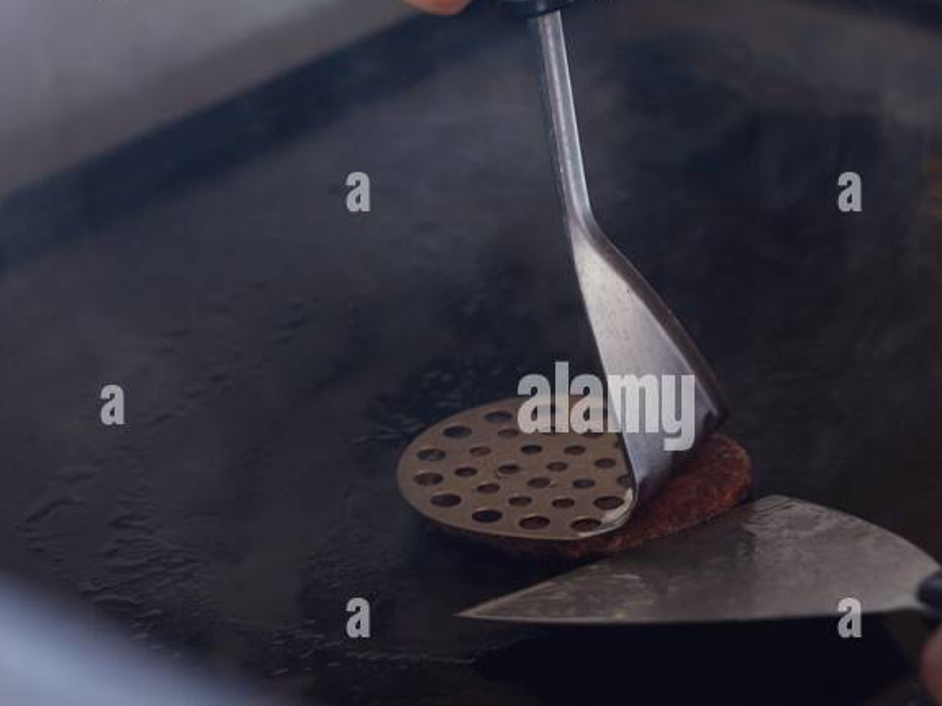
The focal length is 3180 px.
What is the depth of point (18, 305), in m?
1.148
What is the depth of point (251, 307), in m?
1.144
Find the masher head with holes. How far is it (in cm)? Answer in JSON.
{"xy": [518, 477], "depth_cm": 101.6}
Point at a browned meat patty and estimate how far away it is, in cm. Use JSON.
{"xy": [662, 513], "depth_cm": 98.0}
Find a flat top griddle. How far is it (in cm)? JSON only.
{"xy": [734, 236], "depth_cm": 117.3}
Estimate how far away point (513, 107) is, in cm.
129.6
